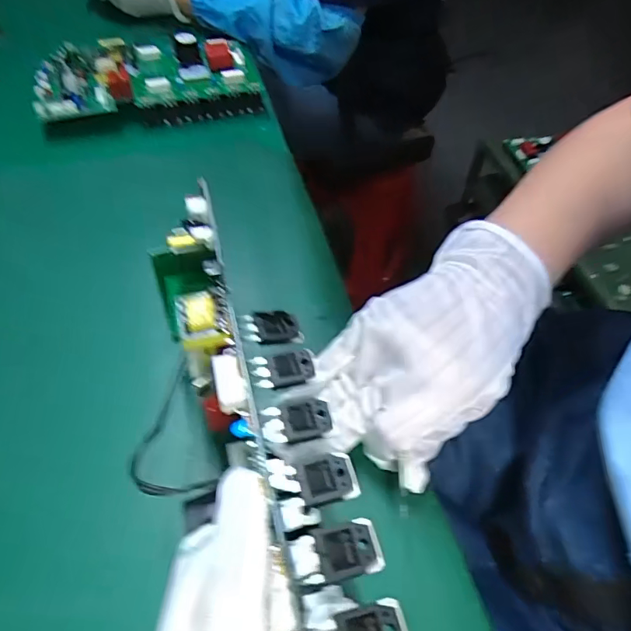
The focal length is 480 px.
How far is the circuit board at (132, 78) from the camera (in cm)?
53.0
